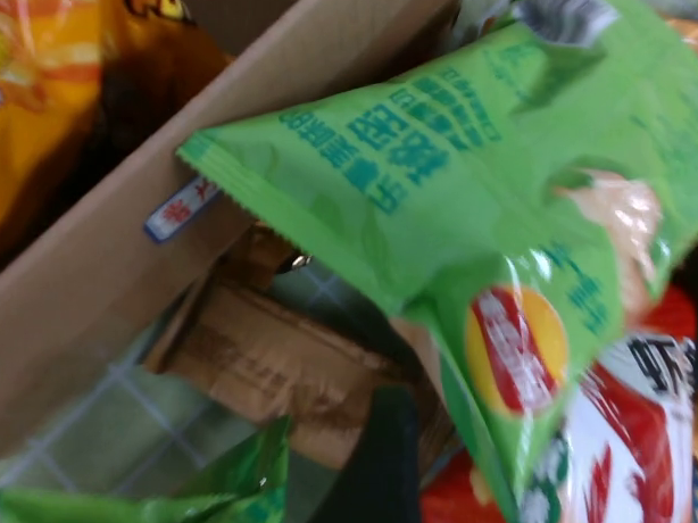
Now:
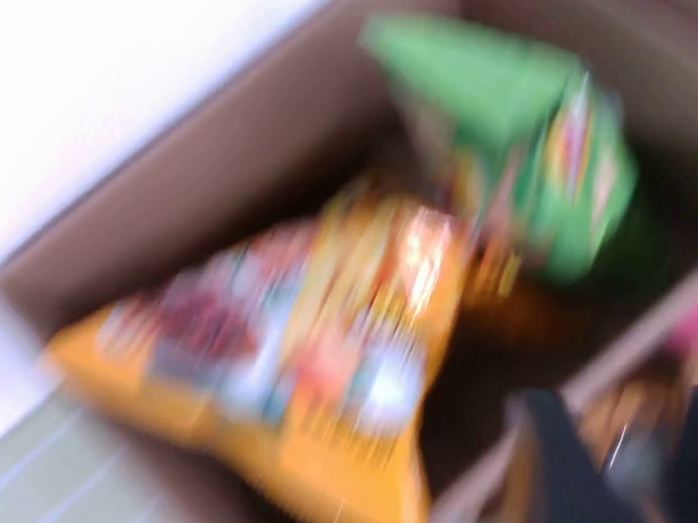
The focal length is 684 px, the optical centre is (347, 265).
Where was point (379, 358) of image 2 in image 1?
out of view
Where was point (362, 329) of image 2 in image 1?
out of view
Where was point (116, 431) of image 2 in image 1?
out of view
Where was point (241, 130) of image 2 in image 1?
out of view
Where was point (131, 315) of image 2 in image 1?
out of view
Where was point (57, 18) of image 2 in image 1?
out of view
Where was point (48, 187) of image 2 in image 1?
out of view
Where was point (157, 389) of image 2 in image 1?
out of view
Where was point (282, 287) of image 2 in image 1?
out of view
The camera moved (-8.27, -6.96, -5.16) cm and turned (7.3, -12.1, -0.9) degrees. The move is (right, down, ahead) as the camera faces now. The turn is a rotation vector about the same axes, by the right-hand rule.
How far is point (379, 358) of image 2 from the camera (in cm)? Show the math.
Same point in image 1: out of view, so can't triangulate
Depth by eye ~ 26.3 cm
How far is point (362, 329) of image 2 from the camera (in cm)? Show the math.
Same point in image 1: out of view, so can't triangulate
Depth by eye ~ 27.0 cm
